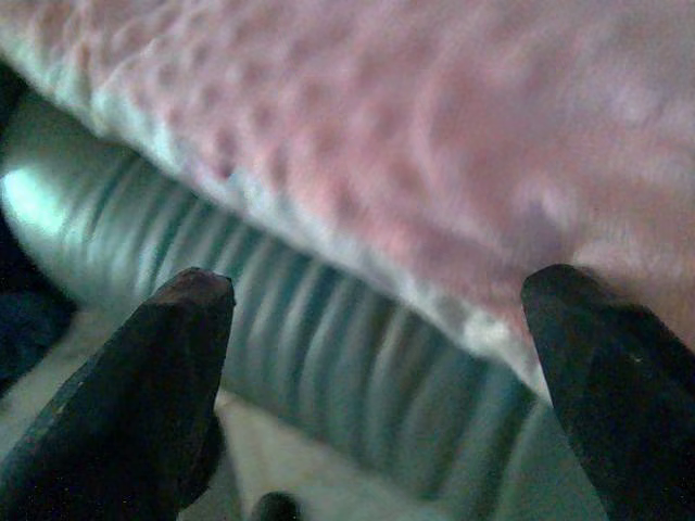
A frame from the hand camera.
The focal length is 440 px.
Estimate depth: the surface at 274,117. 0.132 m
Where in the image do you see the pink dimpled pillow, and how far from the camera (in meters)? 434,131, 0.103 m
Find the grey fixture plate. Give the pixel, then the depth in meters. I don't see any grey fixture plate in this image.
Check which of the surface at 427,296 and the surface at 672,288 is farther from the camera. The surface at 427,296
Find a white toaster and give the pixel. No white toaster in view, so I can't say.
